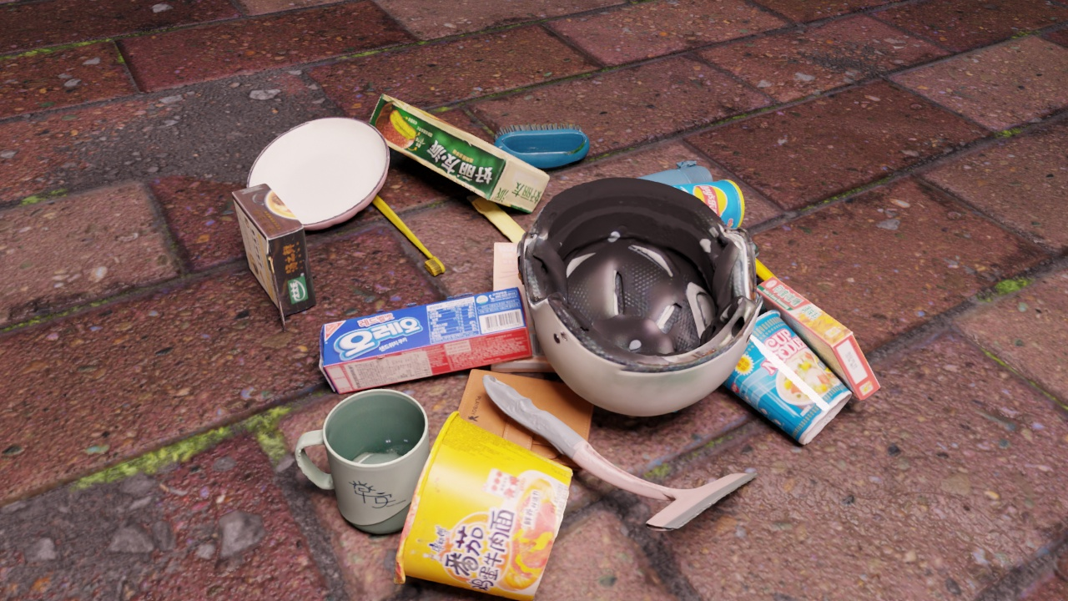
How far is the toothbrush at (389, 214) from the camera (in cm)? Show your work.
Edge pixels: (372, 200), (441, 274)
Actual size across the line of sight: about 13.0 cm
Size in the image = sqrt((441 - 372)^2 + (274 - 200)^2) = 101 px
Focal length: about 770 px
Depth = focal length * actual size / size in the image = 770 * 13.0 / 101 = 99.1 cm
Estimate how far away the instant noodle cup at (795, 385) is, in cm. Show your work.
Edge pixels: (753, 328), (847, 402)
Actual size across the line of sight: about 12.0 cm
Size in the image = sqrt((847 - 753)^2 + (402 - 328)^2) = 120 px
Depth = focal length * actual size / size in the image = 770 * 12.0 / 120 = 77.0 cm
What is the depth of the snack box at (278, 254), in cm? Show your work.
Edge pixels: (249, 187), (282, 324)
Actual size across the line of sight: about 15.8 cm
Size in the image = sqrt((282 - 249)^2 + (324 - 187)^2) = 141 px
Depth = focal length * actual size / size in the image = 770 * 15.8 / 141 = 86.3 cm
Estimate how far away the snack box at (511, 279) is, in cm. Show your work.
Edge pixels: (516, 243), (515, 372)
Actual size across the line of sight: about 14.3 cm
Size in the image = sqrt((516 - 515)^2 + (372 - 243)^2) = 129 px
Depth = focal length * actual size / size in the image = 770 * 14.3 / 129 = 85.4 cm
